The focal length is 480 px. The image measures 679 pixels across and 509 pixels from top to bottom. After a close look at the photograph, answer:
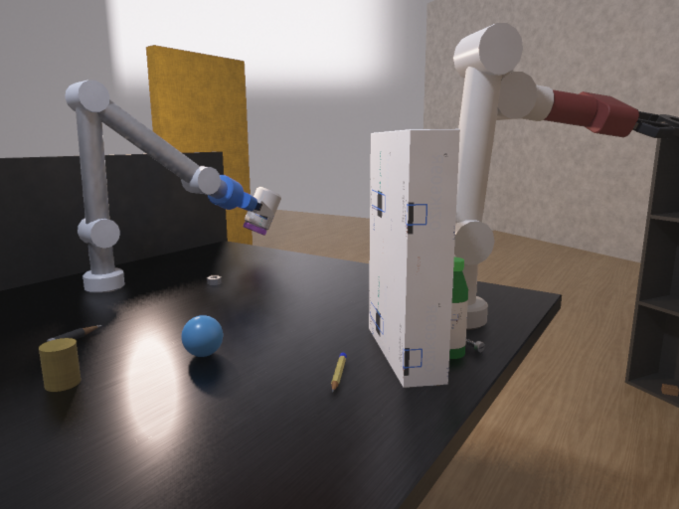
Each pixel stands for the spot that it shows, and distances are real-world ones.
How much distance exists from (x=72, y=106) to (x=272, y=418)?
744 millimetres

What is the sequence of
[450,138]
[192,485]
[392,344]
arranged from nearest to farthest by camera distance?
[192,485]
[450,138]
[392,344]

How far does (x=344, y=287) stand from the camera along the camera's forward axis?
97.9 centimetres

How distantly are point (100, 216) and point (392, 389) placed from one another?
0.683 metres

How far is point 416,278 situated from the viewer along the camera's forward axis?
553 millimetres

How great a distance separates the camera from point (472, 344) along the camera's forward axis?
2.250 feet

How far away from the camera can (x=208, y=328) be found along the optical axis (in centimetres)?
64.2

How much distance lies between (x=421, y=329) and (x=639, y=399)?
159.0 centimetres

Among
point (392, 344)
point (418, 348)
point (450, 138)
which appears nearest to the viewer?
point (450, 138)

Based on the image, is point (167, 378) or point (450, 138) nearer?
point (450, 138)

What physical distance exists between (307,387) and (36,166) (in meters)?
0.806

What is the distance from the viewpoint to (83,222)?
37.16 inches

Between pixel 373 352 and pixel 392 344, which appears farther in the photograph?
pixel 373 352

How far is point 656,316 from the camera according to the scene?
184.6 cm

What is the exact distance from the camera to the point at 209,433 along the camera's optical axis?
488 mm

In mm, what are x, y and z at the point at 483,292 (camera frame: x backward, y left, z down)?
(-946, -282, 75)

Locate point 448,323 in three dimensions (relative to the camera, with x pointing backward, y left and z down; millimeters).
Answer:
(-572, -130, 82)

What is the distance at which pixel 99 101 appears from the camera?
2.904 ft

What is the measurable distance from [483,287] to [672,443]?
1.022 meters

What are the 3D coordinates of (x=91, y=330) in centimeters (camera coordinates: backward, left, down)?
(-73.8, 39.0, 12.0)

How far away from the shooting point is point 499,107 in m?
0.717

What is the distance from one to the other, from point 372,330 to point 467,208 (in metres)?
0.237
